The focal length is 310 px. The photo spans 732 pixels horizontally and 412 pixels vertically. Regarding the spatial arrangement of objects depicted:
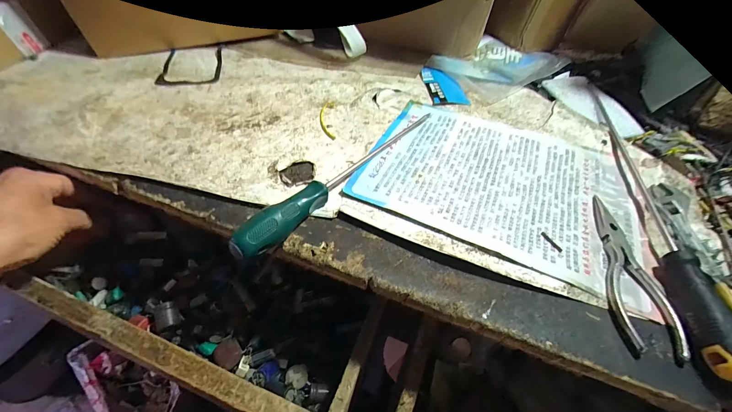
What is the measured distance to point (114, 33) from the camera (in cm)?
43.3

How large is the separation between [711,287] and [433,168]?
0.246 metres

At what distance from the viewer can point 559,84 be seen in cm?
45.2

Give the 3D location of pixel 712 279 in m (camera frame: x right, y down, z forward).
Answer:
(0.294, 0.063, 0.261)

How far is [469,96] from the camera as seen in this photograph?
44.5cm

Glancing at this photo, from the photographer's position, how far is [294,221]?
0.261 meters

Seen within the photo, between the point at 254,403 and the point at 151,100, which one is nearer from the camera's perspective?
the point at 254,403

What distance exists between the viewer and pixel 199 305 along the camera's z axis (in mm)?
329

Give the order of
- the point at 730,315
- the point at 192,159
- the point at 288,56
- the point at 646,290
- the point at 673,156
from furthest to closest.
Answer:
the point at 288,56 → the point at 673,156 → the point at 192,159 → the point at 646,290 → the point at 730,315

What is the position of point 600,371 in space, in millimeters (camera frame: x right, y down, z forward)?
(165, 117, 217)

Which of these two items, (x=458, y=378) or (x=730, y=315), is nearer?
(x=730, y=315)

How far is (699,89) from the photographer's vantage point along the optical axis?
373 millimetres

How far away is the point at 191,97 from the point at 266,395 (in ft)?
1.166

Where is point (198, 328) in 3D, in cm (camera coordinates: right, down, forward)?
(-17.2, 12.6, 31.7)

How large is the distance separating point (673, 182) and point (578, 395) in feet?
0.837

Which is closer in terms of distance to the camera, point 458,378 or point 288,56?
point 458,378

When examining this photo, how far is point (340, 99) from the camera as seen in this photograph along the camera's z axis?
1.383 ft

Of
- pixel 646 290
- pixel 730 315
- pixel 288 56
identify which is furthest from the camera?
pixel 288 56

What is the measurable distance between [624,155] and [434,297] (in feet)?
0.990

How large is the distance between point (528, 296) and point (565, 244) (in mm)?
74

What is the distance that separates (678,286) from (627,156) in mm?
168

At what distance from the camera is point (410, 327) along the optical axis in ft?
1.017

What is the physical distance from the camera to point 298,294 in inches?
13.92
